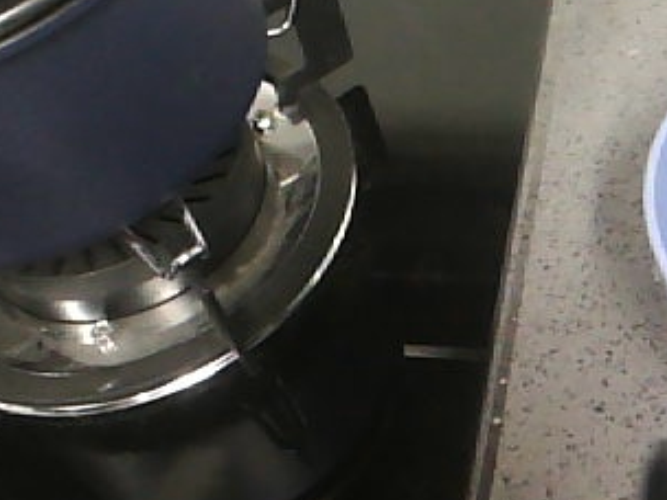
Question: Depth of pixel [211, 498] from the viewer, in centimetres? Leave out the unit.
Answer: 10.3

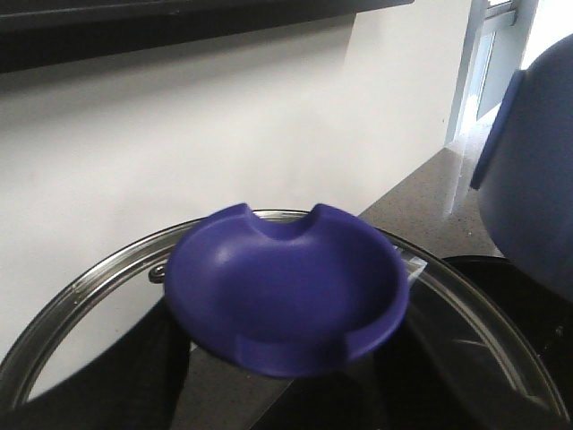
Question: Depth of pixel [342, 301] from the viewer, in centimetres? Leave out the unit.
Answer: 10.0

